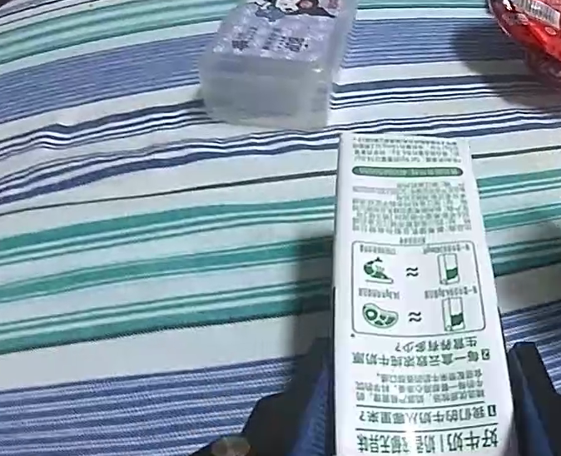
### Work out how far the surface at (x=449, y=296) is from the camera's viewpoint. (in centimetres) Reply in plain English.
The estimated depth of the surface at (x=449, y=296) from the camera is 10.7cm.

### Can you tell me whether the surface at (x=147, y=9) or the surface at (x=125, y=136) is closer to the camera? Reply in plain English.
In the depth comparison of the surface at (x=147, y=9) and the surface at (x=125, y=136), the closer one is the surface at (x=125, y=136).

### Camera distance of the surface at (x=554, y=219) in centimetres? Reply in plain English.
Measured from the camera, the surface at (x=554, y=219) is 17.7cm away.

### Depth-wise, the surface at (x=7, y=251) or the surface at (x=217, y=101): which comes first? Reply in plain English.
The nearer to the camera, of the surface at (x=7, y=251) and the surface at (x=217, y=101), is the surface at (x=7, y=251).

